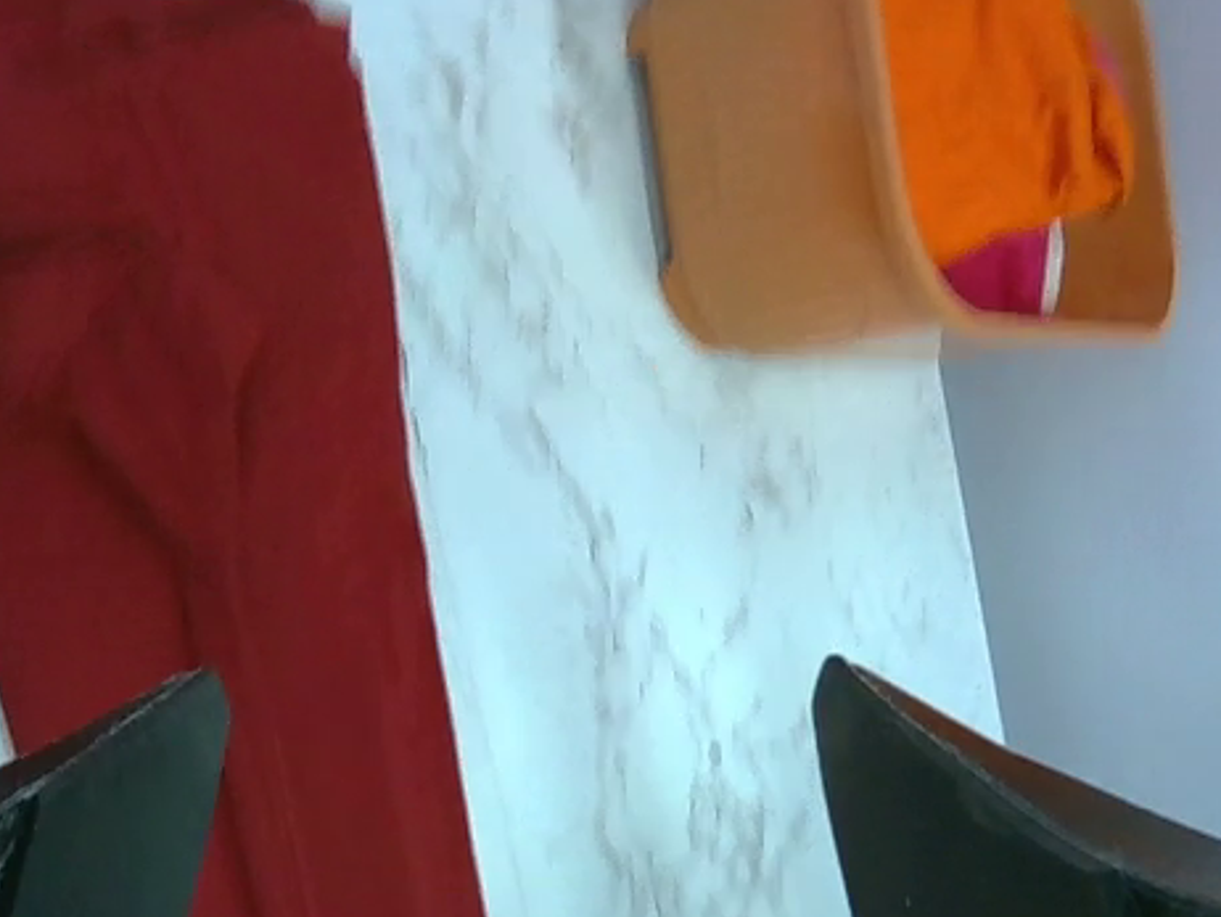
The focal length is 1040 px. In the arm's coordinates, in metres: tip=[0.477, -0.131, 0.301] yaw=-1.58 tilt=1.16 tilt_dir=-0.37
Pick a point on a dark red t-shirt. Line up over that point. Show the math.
Dark red t-shirt: pixel (167, 450)
Going straight down, the gripper lands at: (20, 709)
Error right in the image ~ 0.039 m
Error up in the image ~ 0.096 m
Image right, in the arm's axes = (cos(yaw), sin(yaw)) = (cos(-1.58), sin(-1.58)) = (-0.009, -1.000)
Image up, in the arm's axes = (-sin(yaw), cos(yaw)) = (1.000, -0.009)
Move = error right * image right + error up * image up = 0.039 * (-0.009, -1.000) + 0.096 * (1.000, -0.009) = (0.096, -0.040) m
Target = tip + move = (0.477, -0.131) + (0.096, -0.040) = (0.573, -0.171) m
Distance to move = sqrt(0.096**2 + (-0.040)**2) = 0.104 m
Lined up before moving (within 0.02 m)? 0.104 >= 0.02, so no
